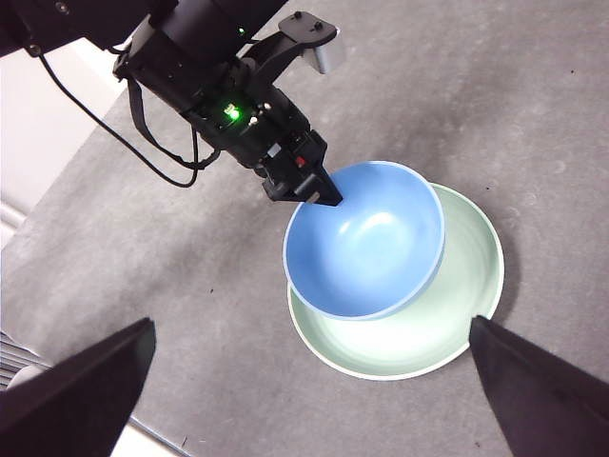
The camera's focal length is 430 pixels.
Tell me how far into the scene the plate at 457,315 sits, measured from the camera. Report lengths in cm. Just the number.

37

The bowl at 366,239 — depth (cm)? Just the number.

40

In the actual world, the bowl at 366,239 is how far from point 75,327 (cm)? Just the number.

41

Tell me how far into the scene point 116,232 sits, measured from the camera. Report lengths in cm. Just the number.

63

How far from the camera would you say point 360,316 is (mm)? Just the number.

333

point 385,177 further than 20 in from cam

nope

